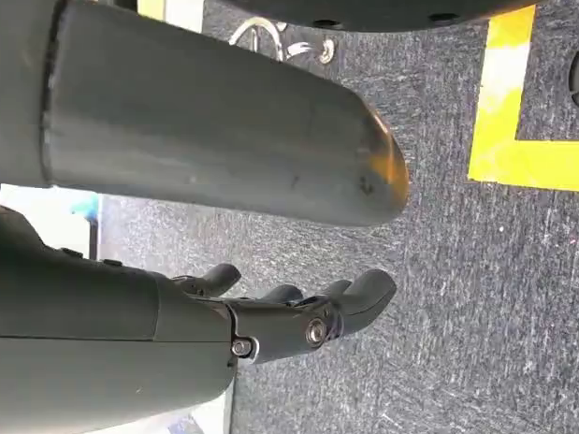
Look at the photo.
depth at the spot at [398, 255]:
79.1 cm
sensor-to-spot at [411, 152] distance:
76.7 cm
est. distance the spot at [499, 229] to the spot at [418, 140]:
21.8 cm
